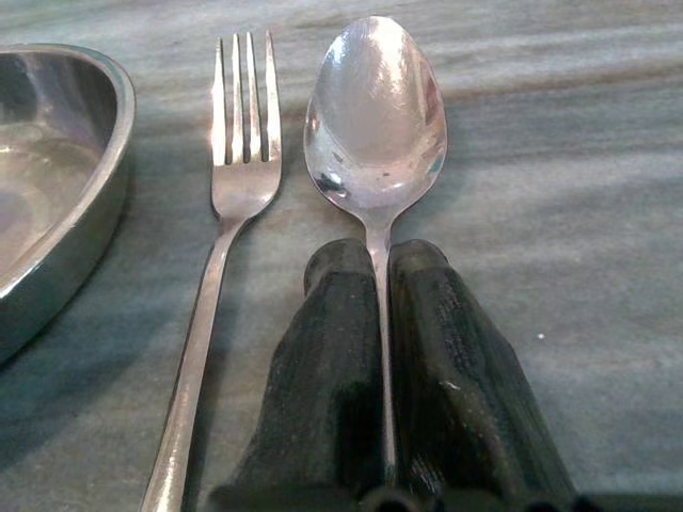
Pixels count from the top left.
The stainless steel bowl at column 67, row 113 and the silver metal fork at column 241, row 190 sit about 7 cm from each other.
